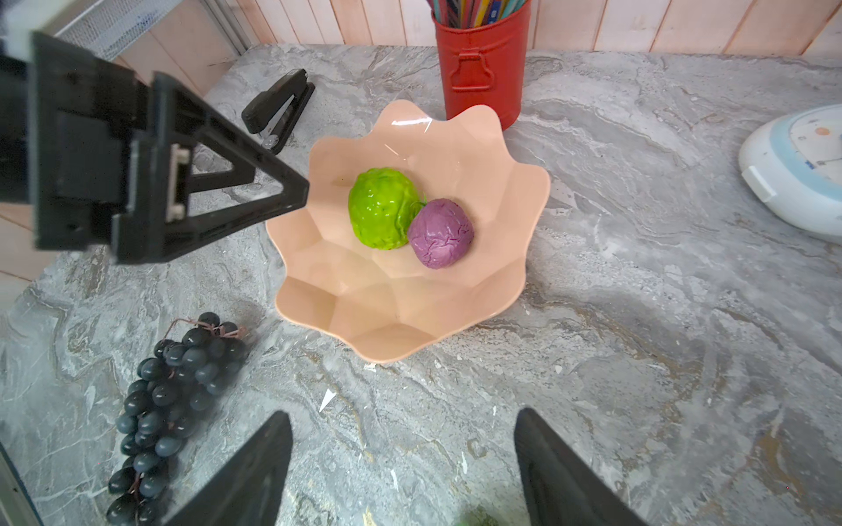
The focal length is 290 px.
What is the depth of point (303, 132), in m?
0.45
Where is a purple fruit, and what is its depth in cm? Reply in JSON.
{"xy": [440, 234], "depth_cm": 24.5}
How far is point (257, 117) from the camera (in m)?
0.41
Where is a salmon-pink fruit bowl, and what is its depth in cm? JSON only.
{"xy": [366, 294], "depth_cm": 28.1}
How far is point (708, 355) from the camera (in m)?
0.21
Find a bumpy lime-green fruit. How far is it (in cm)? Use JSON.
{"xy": [384, 203], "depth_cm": 25.9}
